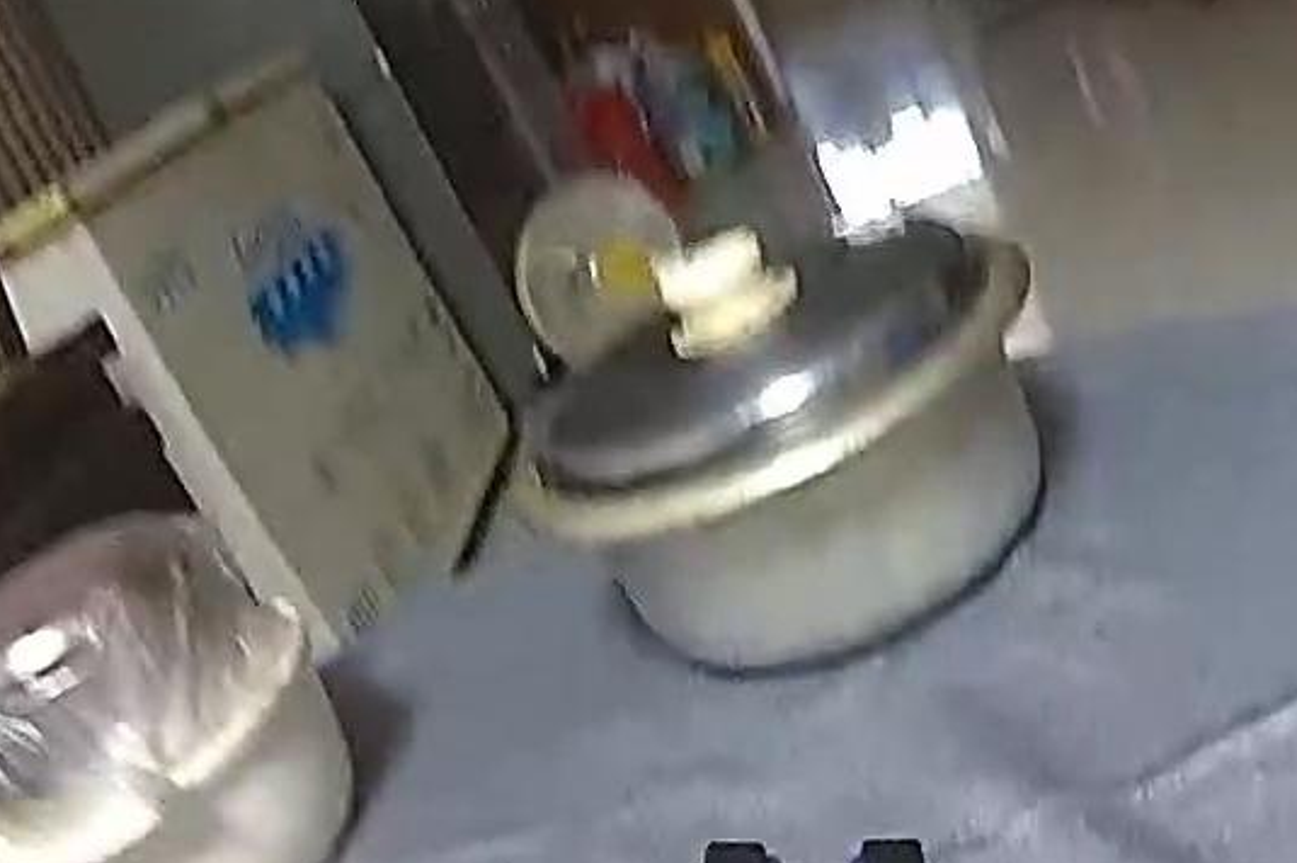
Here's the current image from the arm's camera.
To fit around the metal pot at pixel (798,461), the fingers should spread 19.8 cm.
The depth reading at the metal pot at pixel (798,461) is 50.5 cm.
